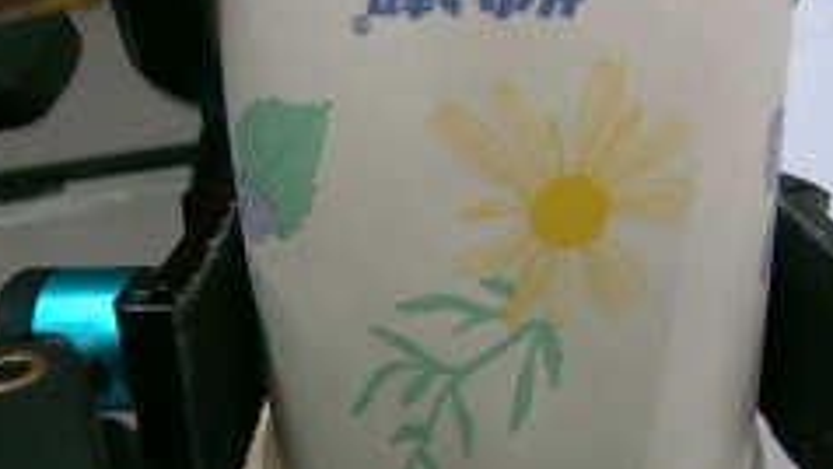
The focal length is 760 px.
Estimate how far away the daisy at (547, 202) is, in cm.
7.0
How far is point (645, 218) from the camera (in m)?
0.072
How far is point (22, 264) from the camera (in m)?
1.275
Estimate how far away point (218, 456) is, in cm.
8.2
